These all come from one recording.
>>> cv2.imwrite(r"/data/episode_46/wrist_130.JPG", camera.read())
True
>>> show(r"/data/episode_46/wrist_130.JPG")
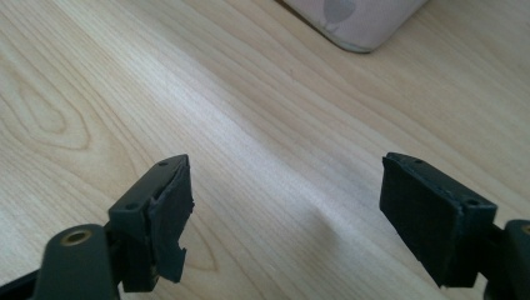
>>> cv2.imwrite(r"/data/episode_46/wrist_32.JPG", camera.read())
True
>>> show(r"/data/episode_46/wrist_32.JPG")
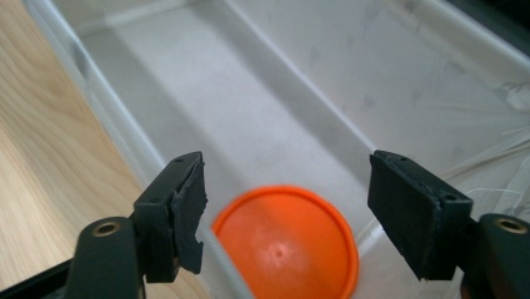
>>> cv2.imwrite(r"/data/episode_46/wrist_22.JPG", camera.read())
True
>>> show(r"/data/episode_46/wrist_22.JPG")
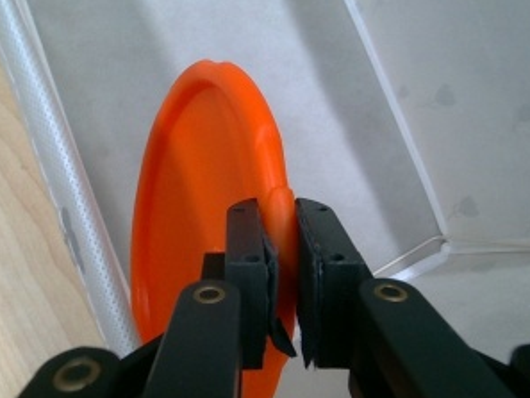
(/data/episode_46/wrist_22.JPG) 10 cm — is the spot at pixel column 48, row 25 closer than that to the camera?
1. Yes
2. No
2

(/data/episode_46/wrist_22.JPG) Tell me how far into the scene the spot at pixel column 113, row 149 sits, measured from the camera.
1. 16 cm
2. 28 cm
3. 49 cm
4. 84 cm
2

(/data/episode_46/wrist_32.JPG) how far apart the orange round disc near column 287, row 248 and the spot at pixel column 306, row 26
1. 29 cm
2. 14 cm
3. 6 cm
1

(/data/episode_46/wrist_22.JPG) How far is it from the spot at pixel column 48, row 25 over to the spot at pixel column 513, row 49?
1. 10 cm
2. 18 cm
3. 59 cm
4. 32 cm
4

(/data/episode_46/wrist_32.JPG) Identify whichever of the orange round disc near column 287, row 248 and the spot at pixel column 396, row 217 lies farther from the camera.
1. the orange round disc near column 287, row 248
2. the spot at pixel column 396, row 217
1

